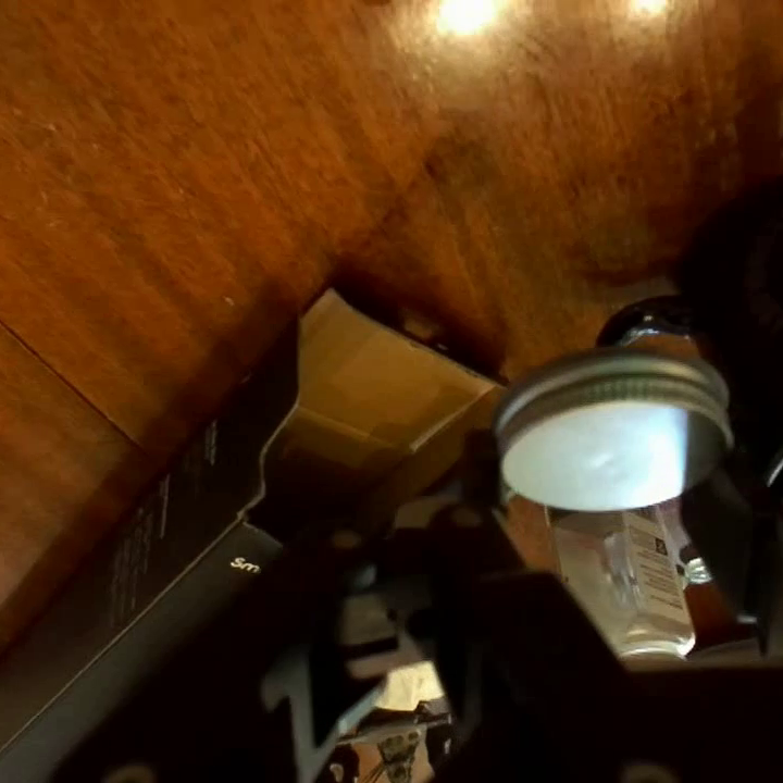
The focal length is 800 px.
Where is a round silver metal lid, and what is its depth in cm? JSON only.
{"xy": [610, 425], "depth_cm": 13.8}
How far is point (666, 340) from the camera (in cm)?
31.9
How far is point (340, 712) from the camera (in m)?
0.116
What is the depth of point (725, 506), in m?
0.143
